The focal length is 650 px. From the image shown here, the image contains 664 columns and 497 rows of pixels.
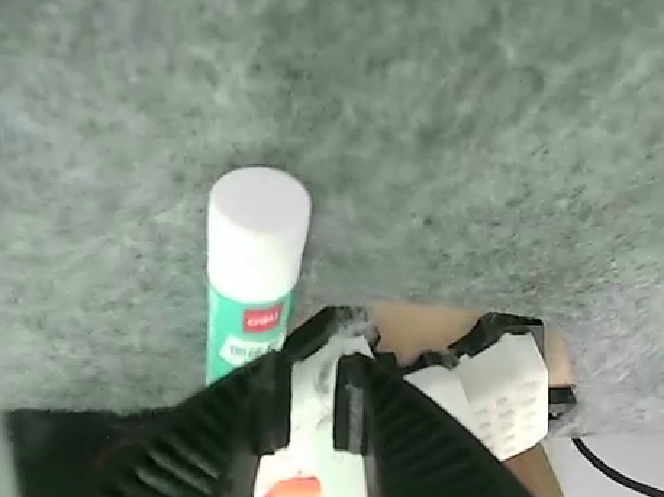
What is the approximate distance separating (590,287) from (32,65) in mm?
155

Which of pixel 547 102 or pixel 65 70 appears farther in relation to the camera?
pixel 547 102

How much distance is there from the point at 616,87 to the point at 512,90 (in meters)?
0.023

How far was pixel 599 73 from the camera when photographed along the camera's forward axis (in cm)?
13.1

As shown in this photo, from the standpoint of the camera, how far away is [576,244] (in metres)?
0.173

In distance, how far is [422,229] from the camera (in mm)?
157

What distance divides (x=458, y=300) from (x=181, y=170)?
0.091m

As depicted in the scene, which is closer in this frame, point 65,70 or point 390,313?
point 65,70

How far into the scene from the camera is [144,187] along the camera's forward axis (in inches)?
5.19

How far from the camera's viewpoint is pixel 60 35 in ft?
0.343

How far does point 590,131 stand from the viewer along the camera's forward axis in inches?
5.63

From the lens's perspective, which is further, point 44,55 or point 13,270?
point 13,270

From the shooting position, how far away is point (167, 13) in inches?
4.12

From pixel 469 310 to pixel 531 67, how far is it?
0.083 meters

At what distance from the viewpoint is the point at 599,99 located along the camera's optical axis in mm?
136

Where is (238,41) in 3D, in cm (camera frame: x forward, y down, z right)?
(11.1, -3.5, -1.6)

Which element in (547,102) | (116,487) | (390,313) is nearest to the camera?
(116,487)

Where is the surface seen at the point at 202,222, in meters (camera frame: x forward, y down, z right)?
(0.143, -0.006, -0.028)

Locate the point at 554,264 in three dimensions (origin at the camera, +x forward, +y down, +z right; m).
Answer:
(0.179, 0.004, 0.061)

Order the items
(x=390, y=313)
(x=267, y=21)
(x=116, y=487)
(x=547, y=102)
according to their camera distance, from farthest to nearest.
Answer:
1. (x=390, y=313)
2. (x=547, y=102)
3. (x=267, y=21)
4. (x=116, y=487)

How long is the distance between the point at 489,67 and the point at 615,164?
1.87 inches

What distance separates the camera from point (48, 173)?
4.91 inches

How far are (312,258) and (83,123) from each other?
6.3cm
